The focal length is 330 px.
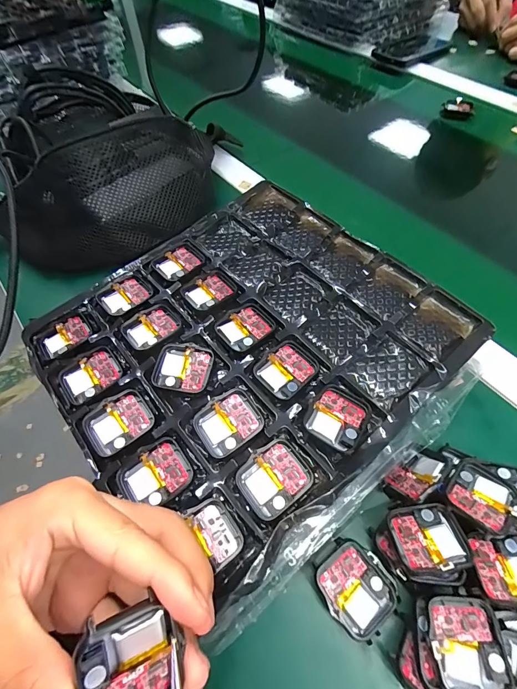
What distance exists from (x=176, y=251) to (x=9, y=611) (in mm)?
262

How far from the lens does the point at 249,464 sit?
214mm

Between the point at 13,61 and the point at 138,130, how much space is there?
25.0cm

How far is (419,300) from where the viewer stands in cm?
27.5

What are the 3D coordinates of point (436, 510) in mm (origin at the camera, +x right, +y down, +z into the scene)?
(116, 108, 216)

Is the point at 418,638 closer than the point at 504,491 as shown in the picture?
Yes

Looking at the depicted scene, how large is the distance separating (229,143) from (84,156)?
0.221 meters

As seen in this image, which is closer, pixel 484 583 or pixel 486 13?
pixel 484 583

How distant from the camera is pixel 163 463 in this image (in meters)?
0.216

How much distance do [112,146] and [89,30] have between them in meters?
0.243

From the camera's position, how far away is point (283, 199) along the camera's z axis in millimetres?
347

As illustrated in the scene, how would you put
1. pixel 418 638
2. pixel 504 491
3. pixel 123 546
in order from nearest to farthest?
1. pixel 123 546
2. pixel 418 638
3. pixel 504 491

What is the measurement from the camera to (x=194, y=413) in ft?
0.757

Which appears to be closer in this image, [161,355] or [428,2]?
[161,355]

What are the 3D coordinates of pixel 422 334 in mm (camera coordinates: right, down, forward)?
(126, -7, 256)

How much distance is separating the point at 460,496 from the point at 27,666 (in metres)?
0.236

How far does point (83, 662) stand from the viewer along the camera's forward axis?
4.75 inches

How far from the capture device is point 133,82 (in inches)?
20.95

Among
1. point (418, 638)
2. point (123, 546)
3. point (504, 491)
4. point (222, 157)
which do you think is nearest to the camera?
point (123, 546)

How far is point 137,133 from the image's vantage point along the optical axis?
1.099 feet

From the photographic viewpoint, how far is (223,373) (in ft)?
0.801

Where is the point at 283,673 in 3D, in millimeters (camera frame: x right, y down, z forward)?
(15, 198, 199)

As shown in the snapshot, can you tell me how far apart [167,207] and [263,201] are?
0.105 meters
